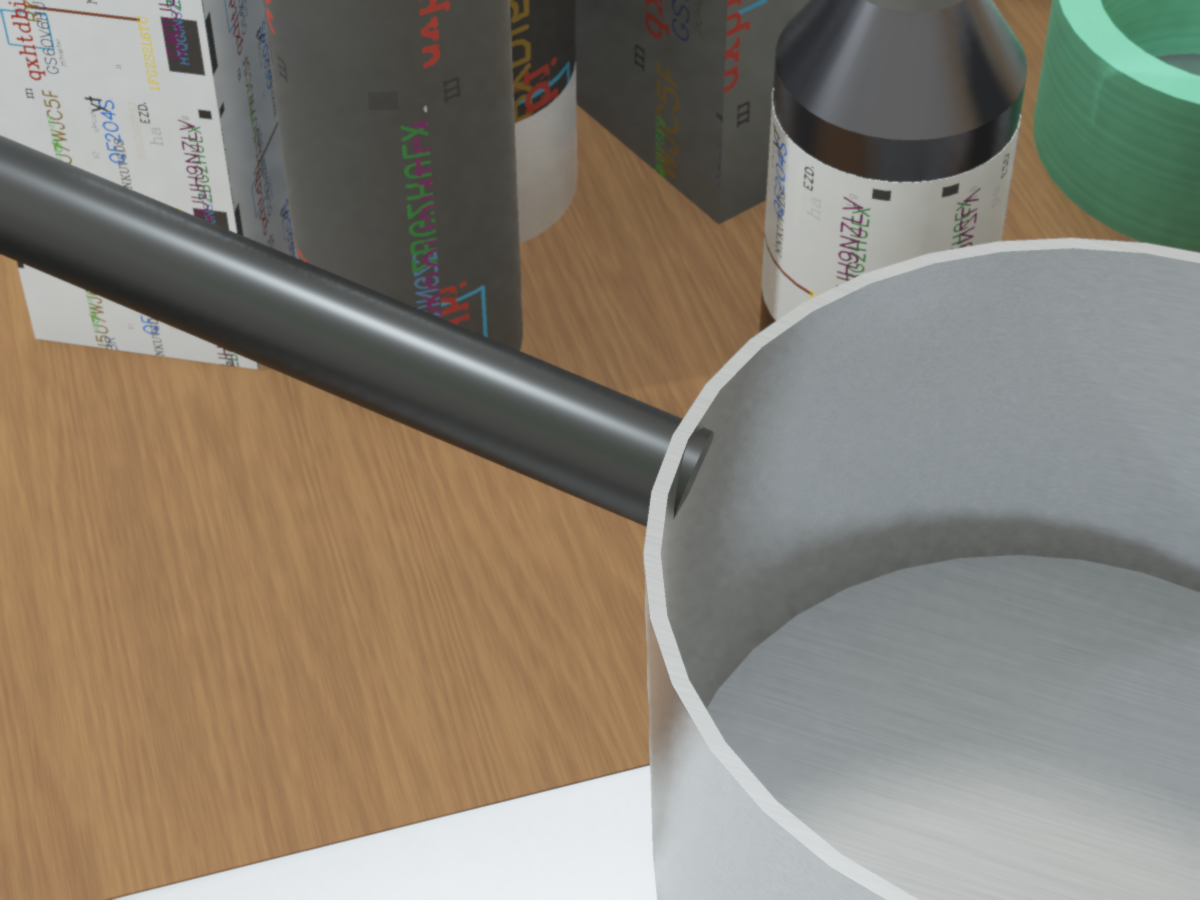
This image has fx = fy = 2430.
Input: Give the depth of point x=1182, y=314 relative to the camera.
Output: about 49.3 cm
Input: So how far away from us is point x=81, y=62 in this picture?
Output: about 53.6 cm
Input: Determine the distance from point x=512, y=92 to point x=696, y=630.
Output: about 13.2 cm
Input: Tell me how far into the scene point x=473, y=305 sits, measured from the camera.
Output: about 56.3 cm
Input: Tell me which of point x=696, y=630 and point x=1117, y=166 is more distant from the lens.
Output: point x=1117, y=166
Input: Quick one: depth of point x=512, y=92?
Output: about 54.2 cm
Input: From where this photo was taken, how far away is point x=356, y=45?
Output: about 50.2 cm
